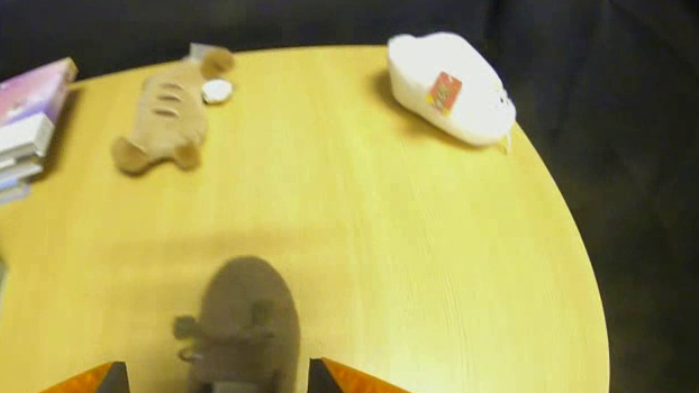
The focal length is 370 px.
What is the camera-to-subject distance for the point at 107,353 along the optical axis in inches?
10.51

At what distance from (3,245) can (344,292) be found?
44.4 cm

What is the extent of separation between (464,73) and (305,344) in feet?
1.137

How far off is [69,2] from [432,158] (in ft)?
2.305

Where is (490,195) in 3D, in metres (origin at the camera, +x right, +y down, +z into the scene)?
(0.176, -0.004, 0.431)

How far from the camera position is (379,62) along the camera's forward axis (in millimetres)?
628

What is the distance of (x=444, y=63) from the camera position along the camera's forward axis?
14.68 inches

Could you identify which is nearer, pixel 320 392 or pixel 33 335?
pixel 320 392

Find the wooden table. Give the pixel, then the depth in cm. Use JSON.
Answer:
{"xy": [414, 255], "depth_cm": 37.1}

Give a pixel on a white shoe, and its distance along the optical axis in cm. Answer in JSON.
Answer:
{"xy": [452, 88], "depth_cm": 37.8}

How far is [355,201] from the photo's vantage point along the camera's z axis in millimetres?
412

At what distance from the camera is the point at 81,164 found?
427 mm

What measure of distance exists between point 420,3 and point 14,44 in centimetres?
86.6

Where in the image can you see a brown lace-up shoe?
(238, 372)

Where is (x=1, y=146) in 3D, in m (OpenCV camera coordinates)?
(-0.435, -0.091, 0.316)

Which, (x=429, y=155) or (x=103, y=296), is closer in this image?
(x=103, y=296)

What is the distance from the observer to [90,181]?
1.339ft

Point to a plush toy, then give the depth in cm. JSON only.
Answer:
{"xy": [165, 115], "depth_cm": 40.9}

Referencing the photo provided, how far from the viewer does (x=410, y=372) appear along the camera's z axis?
0.954ft

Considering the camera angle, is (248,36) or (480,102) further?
(248,36)

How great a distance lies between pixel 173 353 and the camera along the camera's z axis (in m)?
0.280
